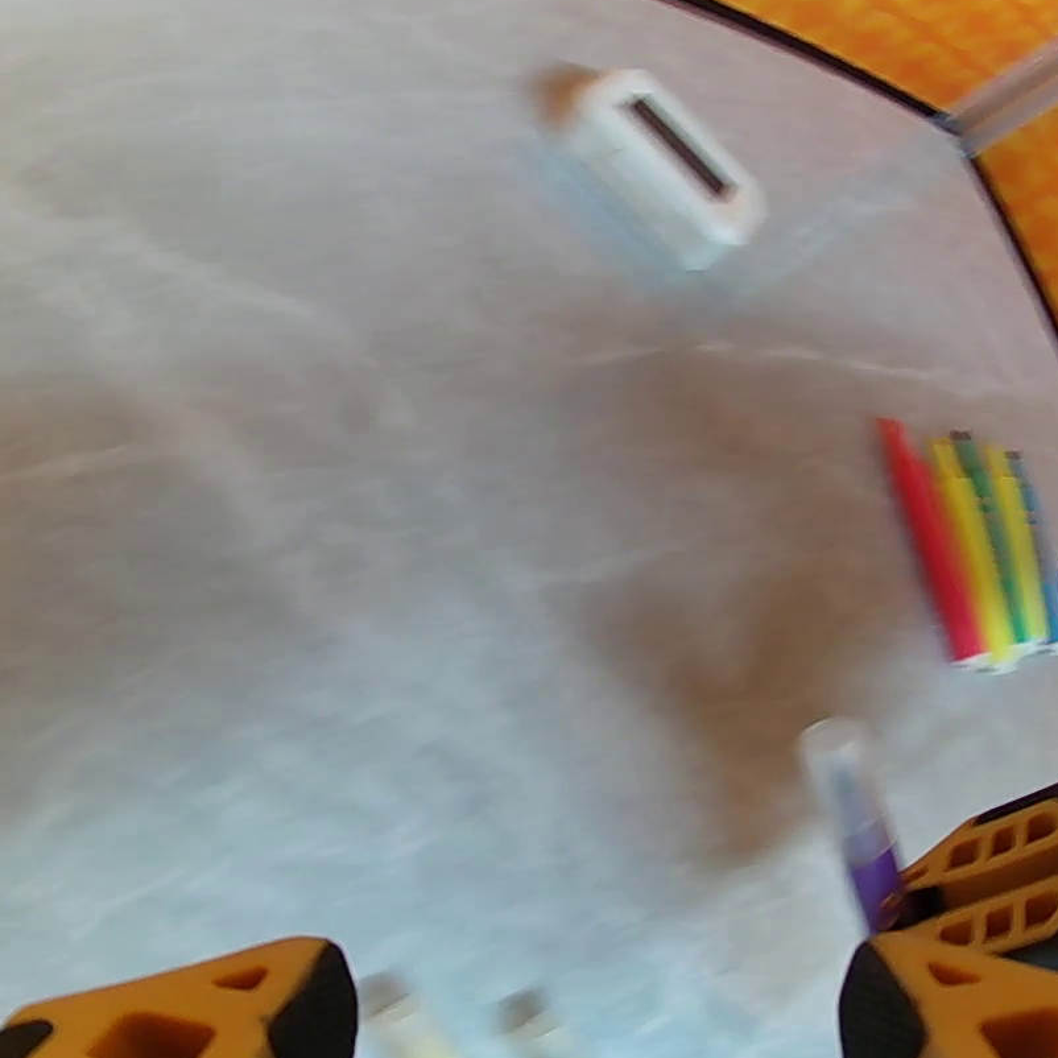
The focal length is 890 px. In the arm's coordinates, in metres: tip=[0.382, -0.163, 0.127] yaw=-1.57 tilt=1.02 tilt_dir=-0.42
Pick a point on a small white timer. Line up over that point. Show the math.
Small white timer: at (665, 166)
Spot straight below the gripper: (252, 910)
Error right in the picture ~ 0.114 m
Error up in the picture ~ 0.264 m
Picture right, in the arm's axes = (cos(yaw), sin(yaw)) = (cos(-1.57), sin(-1.57)) = (0.001, -1.000)
Picture up, in the arm's axes = (-sin(yaw), cos(yaw)) = (1.000, 0.001)
Move = error right * picture right + error up * picture up = 0.114 * (0.001, -1.000) + 0.264 * (1.000, 0.001) = (0.264, -0.114) m
Goal = tip + move = (0.382, -0.163) + (0.264, -0.114) = (0.646, -0.277) m
Distance to move = sqrt(0.264**2 + (-0.114)**2) = 0.288 m
Lined up to begin with (within 0.02 m)? 0.288 >= 0.02, so no
